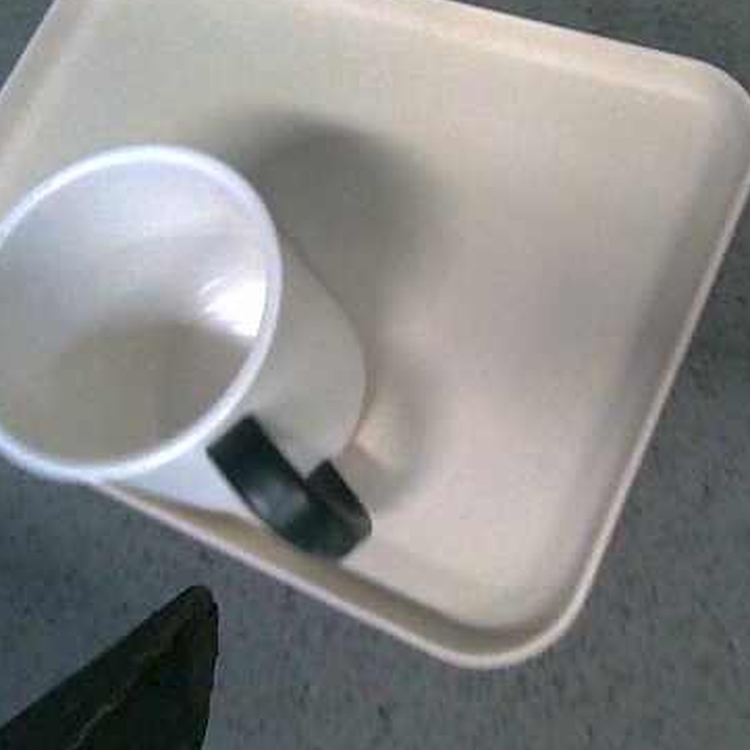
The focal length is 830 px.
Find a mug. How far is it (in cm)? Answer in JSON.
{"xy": [152, 347], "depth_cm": 26.1}
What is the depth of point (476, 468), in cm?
26.4
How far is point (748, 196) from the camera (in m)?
0.271
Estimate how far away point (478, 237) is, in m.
0.284
